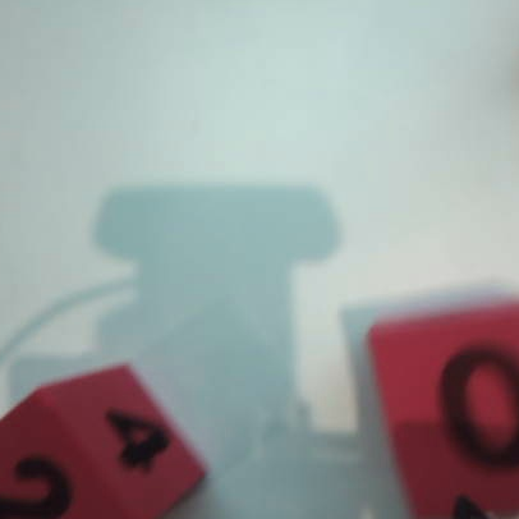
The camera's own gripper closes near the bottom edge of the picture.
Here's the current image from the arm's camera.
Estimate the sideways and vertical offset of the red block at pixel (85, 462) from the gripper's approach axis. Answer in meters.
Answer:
Left: 0.04 m / down: 0.04 m
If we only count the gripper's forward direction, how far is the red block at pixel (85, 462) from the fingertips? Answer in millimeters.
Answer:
53 mm
